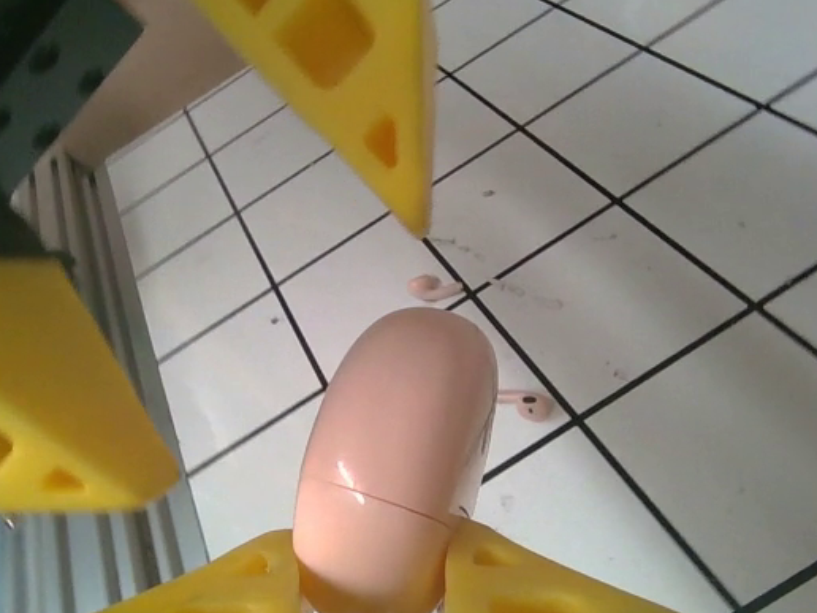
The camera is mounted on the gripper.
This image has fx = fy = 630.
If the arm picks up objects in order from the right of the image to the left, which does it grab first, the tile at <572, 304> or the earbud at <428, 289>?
the tile

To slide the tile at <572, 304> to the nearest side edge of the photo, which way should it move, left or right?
right

